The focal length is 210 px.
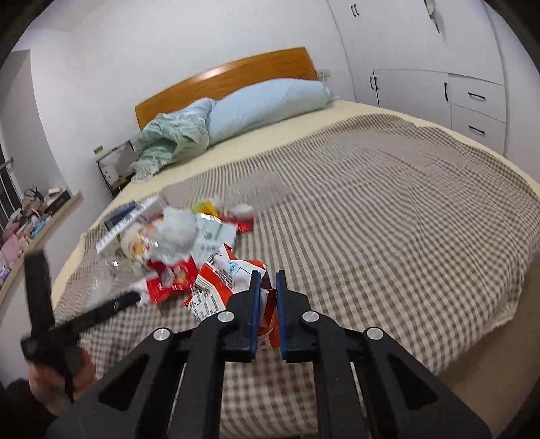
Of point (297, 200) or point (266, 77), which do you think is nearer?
point (297, 200)

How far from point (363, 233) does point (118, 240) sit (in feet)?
1.640

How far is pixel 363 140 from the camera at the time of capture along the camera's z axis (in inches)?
24.14

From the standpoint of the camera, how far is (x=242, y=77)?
4.984 ft

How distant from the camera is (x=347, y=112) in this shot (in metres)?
0.995

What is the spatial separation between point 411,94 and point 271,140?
1.170 m

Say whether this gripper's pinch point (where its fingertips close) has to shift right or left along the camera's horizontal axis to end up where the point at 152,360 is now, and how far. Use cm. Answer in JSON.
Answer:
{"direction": "left", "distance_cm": 3.9}

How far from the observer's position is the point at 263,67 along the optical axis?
4.903 feet

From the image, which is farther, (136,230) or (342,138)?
(342,138)

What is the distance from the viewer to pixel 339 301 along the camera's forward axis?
230 mm

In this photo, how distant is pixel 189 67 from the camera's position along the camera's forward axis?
1.430m

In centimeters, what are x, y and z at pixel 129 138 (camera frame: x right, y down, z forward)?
(-140.2, -86.3, 163.1)

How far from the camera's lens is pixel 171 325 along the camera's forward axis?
0.840 feet

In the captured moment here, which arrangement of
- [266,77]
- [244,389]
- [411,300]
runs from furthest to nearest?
[266,77] → [411,300] → [244,389]

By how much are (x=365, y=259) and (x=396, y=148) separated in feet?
1.465

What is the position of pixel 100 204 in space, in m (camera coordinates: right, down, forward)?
(-1.588, -0.189, 1.501)

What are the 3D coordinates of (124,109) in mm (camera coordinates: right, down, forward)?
(-1429, -1140, 1463)

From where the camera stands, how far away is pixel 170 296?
296 mm

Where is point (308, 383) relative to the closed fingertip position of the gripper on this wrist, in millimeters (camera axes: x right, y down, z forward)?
(41, 128, 37)

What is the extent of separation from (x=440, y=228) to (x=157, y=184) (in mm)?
1073

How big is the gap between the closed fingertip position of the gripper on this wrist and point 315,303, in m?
0.136

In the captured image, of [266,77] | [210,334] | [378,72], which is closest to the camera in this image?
[210,334]

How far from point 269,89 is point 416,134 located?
97.7cm

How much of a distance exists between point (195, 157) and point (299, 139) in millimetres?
622

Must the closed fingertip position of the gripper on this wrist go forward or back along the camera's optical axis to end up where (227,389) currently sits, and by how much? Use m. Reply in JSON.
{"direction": "forward", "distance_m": 0.043}

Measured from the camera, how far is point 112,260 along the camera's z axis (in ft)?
1.231

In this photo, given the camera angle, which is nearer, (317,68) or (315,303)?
(315,303)
